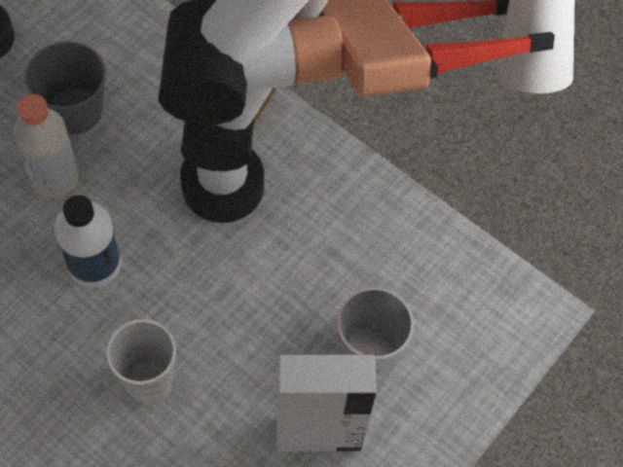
What's the range from the camera to the cup near column 69, row 83? (in m)
1.40 m
How far does the camera sit from the box near column 324, row 401? (in m)
1.09 m
need distance the cup near column 69, row 83 to pixel column 83, row 267
(in m)
0.26 m
